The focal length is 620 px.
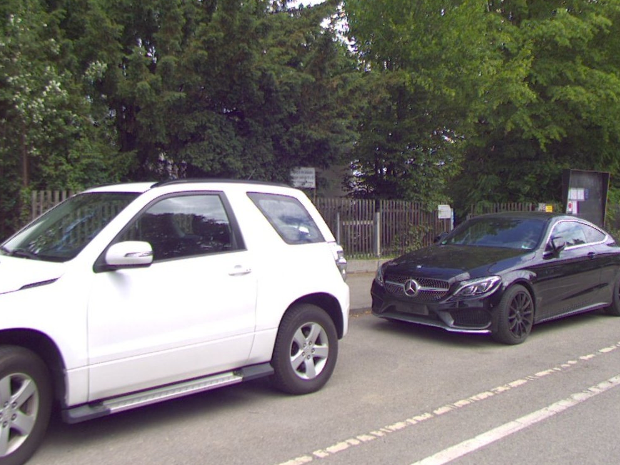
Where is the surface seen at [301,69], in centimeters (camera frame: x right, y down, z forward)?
(-18, -282, 1104)

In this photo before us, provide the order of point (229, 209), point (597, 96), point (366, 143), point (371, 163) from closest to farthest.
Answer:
point (229, 209) → point (366, 143) → point (371, 163) → point (597, 96)

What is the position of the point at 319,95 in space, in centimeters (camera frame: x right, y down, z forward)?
(15, -235, 1101)

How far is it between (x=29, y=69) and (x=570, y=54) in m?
17.5

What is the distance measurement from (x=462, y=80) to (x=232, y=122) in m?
5.22

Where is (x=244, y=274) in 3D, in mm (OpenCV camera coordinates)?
(-494, 299, 4602)

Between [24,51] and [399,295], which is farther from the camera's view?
[24,51]

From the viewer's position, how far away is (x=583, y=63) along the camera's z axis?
1730 cm

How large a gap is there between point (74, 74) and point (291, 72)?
3566 mm

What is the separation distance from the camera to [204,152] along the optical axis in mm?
9895

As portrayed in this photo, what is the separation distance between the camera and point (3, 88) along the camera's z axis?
9.33 metres

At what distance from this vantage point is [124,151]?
11749 millimetres

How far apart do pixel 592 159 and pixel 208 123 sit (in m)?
15.7

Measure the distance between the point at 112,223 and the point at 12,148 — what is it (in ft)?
21.2

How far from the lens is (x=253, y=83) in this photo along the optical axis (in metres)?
9.82

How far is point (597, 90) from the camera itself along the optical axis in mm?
17237

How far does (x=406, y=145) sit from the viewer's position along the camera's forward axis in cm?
1327

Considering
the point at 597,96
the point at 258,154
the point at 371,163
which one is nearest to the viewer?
the point at 258,154

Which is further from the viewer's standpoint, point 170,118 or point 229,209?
point 170,118

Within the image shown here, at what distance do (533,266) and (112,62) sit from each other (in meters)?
6.99

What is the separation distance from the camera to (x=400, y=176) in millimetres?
13890

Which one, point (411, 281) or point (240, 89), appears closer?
point (411, 281)

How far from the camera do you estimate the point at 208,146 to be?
9.90 meters
